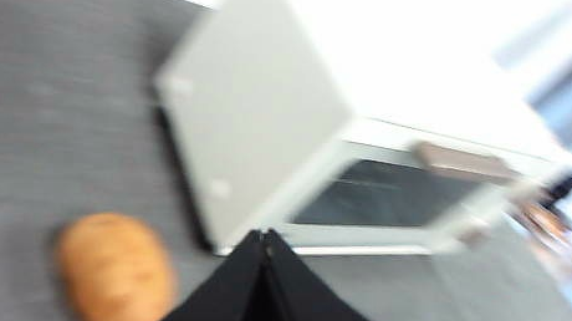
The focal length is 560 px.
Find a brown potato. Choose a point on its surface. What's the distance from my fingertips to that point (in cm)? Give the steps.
Where the fingertips would meet: at (266, 269), depth ≈ 12.3 cm
Brown potato: at (116, 266), depth ≈ 36.4 cm
Ahead = object depth - fingertip depth = 36.4 - 12.3 = 24.1 cm
Right of the fingertips ≈ -9.4 cm
Down from the fingertips ≈ 5.6 cm
Distance = sqrt(ahead^2 + right^2 + down^2) = sqrt(24.1^2 + (-9.4)^2 + 5.6^2) = 26.5 cm
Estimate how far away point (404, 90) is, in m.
0.44
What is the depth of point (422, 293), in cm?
64.7
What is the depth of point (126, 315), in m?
0.35
